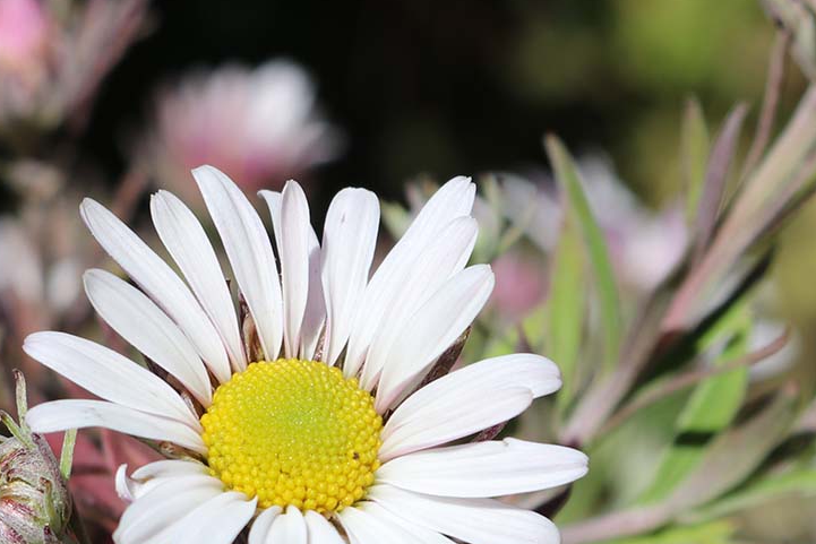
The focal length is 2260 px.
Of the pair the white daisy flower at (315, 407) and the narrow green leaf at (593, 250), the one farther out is the narrow green leaf.
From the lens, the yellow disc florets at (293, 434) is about 183 mm away.
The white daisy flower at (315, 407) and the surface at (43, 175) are 92 mm apart.
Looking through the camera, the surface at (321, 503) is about 183 mm away.
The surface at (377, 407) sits 191 mm from the camera.
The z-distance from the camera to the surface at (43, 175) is 267 mm.
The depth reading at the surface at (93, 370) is 178 mm.
